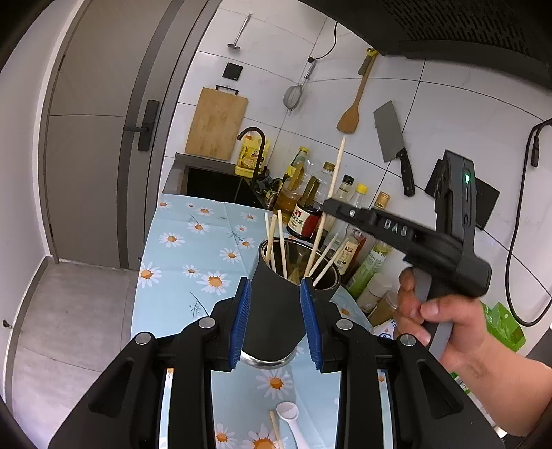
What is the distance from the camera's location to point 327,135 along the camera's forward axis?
760 mm

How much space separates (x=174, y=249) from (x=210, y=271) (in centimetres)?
10.0

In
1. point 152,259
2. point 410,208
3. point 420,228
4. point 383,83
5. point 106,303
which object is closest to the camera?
point 420,228

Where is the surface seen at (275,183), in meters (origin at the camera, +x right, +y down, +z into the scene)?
(-0.007, -0.215, 0.960)

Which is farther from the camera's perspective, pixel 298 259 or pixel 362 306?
pixel 362 306

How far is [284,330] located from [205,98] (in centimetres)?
109.6

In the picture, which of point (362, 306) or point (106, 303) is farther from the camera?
point (106, 303)

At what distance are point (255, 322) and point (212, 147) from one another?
1.035 metres

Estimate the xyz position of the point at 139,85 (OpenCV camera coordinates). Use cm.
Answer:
(-71.4, -75.4, 74.1)

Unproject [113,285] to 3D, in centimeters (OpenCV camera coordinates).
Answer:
(-113.7, 37.6, 112.7)

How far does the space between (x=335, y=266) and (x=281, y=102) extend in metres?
1.097

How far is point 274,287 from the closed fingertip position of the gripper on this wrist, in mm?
89

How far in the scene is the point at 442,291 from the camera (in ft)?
0.469

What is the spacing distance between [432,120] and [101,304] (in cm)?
178.3

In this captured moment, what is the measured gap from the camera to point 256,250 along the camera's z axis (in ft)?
1.812

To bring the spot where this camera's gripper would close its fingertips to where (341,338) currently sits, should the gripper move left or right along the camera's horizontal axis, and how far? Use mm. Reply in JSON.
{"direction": "right", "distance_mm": 26}

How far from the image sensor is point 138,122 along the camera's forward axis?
848 mm

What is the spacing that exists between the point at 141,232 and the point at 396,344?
1445 mm

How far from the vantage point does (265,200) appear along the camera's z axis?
915 millimetres

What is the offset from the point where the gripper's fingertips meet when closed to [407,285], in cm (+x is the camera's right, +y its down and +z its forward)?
(12.2, 1.6, 3.8)

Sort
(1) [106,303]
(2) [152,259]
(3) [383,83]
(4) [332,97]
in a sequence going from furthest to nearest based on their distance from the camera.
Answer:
1. (1) [106,303]
2. (4) [332,97]
3. (3) [383,83]
4. (2) [152,259]

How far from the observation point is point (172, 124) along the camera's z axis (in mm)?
923

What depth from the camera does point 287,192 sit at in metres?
0.748

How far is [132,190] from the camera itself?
3.366 ft

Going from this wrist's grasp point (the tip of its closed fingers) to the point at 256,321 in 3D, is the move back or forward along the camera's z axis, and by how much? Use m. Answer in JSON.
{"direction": "forward", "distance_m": 0.113}

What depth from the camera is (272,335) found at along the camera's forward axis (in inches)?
9.64

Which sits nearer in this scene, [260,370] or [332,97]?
[260,370]
